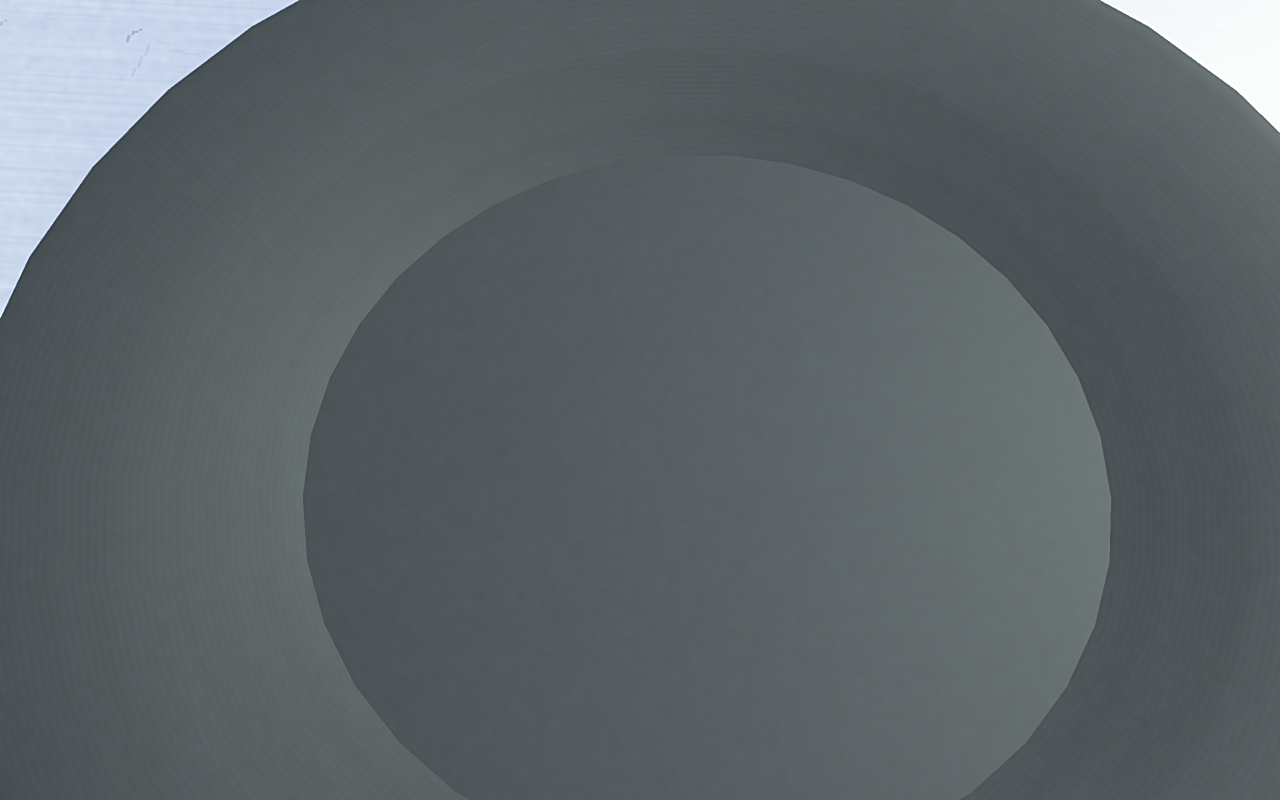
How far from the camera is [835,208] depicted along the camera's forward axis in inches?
9.49

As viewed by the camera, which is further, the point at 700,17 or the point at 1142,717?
the point at 700,17

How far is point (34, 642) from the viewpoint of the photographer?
19.1cm

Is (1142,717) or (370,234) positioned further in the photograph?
(370,234)

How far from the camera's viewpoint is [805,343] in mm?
228

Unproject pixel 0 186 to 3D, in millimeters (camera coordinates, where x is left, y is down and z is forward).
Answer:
(104, -35, 249)

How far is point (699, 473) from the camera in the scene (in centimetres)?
21.7

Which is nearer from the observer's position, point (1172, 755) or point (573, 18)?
point (1172, 755)

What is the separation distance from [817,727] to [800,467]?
38 millimetres

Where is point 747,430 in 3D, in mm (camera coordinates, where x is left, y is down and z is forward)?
(-16, 4, 221)

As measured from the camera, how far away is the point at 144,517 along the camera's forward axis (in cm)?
20.5

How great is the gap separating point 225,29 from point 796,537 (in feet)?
0.451

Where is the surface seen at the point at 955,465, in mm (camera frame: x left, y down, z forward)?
(-45, 9, 218)

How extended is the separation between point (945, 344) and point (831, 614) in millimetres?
48

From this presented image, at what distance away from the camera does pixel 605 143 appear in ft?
0.808

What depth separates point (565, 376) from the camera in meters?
0.225

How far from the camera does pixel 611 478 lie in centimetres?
21.7

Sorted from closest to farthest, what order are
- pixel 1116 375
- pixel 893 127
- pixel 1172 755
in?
pixel 1172 755
pixel 1116 375
pixel 893 127

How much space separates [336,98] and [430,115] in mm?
15

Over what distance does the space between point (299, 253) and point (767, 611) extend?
89 mm

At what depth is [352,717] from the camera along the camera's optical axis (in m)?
0.198

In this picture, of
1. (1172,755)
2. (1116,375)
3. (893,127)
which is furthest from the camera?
(893,127)
